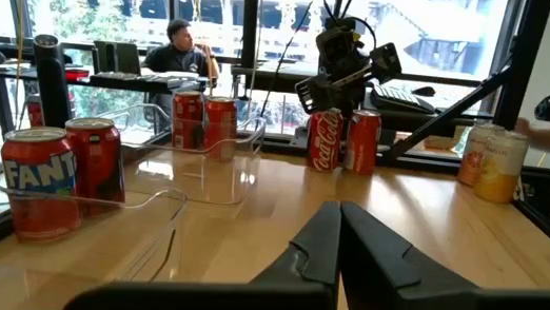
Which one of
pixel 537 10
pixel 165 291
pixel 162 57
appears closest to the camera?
pixel 165 291

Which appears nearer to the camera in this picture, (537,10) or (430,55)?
(537,10)

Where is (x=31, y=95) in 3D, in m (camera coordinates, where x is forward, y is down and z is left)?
(2.907, -0.486, 1.989)

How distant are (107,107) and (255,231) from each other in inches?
95.51

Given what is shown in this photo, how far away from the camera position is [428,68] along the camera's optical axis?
3.028 m

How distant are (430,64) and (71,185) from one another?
3.213m

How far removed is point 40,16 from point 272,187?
3599mm

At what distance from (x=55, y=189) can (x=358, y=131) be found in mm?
478

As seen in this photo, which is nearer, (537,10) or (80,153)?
(80,153)

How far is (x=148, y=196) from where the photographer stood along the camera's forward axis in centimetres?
51.8

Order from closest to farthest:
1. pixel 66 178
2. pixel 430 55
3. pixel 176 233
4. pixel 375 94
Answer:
pixel 66 178, pixel 176 233, pixel 375 94, pixel 430 55

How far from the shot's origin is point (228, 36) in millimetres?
3124

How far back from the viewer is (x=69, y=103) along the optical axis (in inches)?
77.02

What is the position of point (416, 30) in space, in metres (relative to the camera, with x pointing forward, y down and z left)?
(2.940, -1.104, -1.255)

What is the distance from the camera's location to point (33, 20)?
3.212m

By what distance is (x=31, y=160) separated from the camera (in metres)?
0.359

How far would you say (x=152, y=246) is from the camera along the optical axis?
39.3 centimetres

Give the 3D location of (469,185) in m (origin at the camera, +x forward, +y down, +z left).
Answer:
(0.636, 0.058, -0.377)

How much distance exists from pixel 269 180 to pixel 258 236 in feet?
0.588

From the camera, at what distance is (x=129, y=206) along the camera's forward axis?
474 millimetres

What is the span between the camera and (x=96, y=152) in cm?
42.3

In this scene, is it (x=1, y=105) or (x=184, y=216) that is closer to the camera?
(x=184, y=216)

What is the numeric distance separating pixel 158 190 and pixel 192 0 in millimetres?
2965
